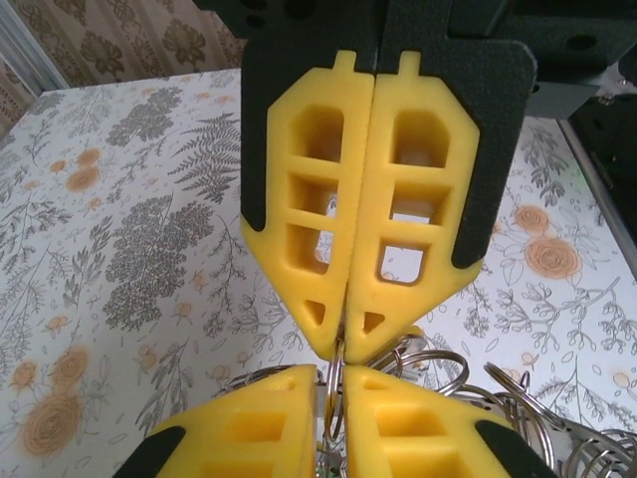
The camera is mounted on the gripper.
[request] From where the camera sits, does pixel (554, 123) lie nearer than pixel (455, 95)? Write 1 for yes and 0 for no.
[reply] 0
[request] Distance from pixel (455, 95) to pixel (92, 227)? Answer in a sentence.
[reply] The segment joining pixel (92, 227) and pixel (455, 95) has a length of 42.9 cm.
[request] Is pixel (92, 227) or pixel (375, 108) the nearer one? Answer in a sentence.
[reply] In the depth comparison of pixel (92, 227) and pixel (375, 108), the closer one is pixel (375, 108).
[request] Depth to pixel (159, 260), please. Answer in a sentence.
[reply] From the lens, pixel (159, 260) is about 36.4 cm away.
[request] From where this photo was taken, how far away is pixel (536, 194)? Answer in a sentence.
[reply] Pixel (536, 194) has a depth from the camera of 34.4 cm.
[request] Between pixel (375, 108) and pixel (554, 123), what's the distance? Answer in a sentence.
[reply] The segment joining pixel (375, 108) and pixel (554, 123) has a length of 40.9 cm.
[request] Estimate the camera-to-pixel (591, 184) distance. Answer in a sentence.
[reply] Measured from the camera, pixel (591, 184) is 34.2 cm away.
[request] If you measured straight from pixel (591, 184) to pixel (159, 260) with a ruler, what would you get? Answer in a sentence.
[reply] The straight-line distance between pixel (591, 184) and pixel (159, 260) is 40.0 cm.
